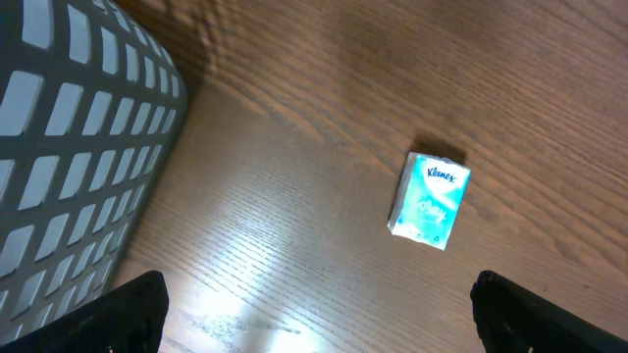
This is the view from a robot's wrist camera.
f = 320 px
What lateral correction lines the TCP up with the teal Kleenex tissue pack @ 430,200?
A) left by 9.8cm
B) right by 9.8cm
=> B)
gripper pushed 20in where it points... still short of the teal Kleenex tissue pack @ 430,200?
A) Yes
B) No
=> B)
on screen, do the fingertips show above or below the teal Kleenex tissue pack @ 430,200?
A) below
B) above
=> A)
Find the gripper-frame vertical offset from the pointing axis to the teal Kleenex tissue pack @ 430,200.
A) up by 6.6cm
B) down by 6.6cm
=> B)
